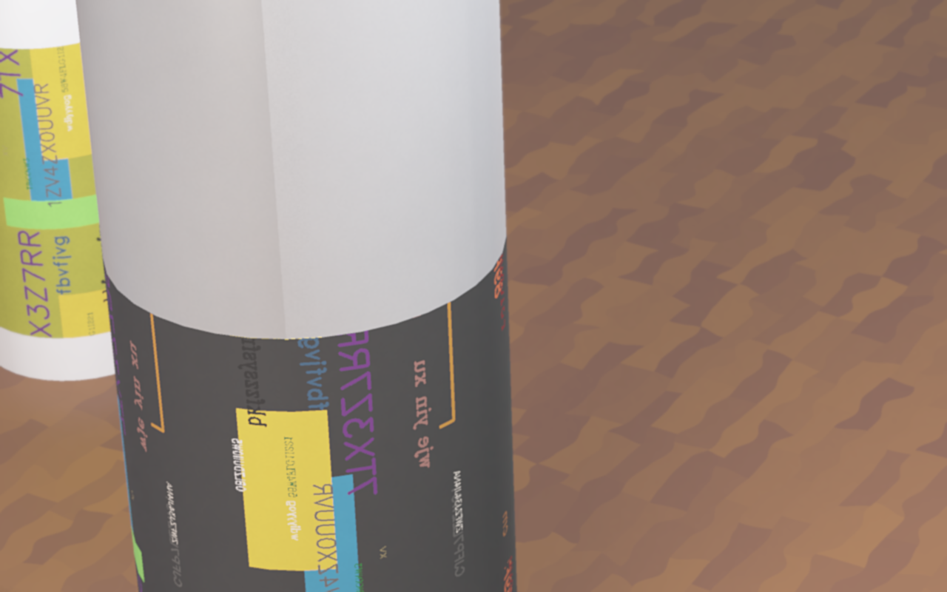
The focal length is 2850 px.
Prompt: How far off is the spot at (696, 12) from whoever took this picture? Measure in inches.
Response: 44 inches

Prompt: How far off is the spot at (388, 146) from whoever took this picture? Measure in inches.
Response: 22 inches

Prompt: How far off is the spot at (410, 477) from whoever took this picture? Measure in inches.
Response: 24 inches

Prompt: How far off is the spot at (90, 520) from whoever took this picture? Measure in inches.
Response: 32 inches

Prompt: How far off is the spot at (500, 184) from whoever took this picture? Measure in inches.
Response: 24 inches

Prompt: How far off is the spot at (388, 255) from whoever took this picture? Measure in inches.
Response: 23 inches

Prompt: Compute the norm of the vector from the spot at (388, 146) to the spot at (388, 255). Measure in inches.
Response: 1 inch

